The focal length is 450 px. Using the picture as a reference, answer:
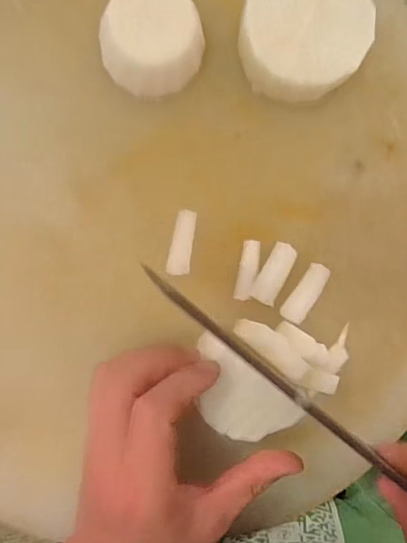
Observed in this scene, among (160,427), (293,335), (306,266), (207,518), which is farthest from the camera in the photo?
(306,266)

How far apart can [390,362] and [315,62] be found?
0.192 metres

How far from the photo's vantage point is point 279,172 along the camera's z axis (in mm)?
286

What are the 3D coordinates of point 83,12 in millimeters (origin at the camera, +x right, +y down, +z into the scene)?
(-72, -156, 268)

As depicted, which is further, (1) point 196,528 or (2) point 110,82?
(2) point 110,82

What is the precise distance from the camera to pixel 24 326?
28.3 centimetres

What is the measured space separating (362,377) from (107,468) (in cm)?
17.1

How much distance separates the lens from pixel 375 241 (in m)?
0.293

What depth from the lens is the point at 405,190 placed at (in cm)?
29.2

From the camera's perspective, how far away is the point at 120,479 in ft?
0.708

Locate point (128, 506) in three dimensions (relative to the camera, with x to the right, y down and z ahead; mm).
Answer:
(-35, 111, 213)

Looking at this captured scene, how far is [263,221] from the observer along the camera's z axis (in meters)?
0.287

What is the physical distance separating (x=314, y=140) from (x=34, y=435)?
260 mm

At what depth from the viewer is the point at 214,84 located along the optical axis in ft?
0.911

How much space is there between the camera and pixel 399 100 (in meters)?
0.286

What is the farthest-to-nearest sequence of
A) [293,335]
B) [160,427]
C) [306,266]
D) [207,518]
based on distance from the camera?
[306,266]
[293,335]
[207,518]
[160,427]

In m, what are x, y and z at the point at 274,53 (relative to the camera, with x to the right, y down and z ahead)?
(0.038, -0.118, 0.242)

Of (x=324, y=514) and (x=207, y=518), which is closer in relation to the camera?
(x=207, y=518)

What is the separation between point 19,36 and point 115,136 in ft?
0.260

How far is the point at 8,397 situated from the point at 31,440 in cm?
3.2

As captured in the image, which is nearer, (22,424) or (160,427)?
(160,427)

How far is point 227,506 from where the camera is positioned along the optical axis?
23.8cm

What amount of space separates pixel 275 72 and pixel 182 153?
0.237ft
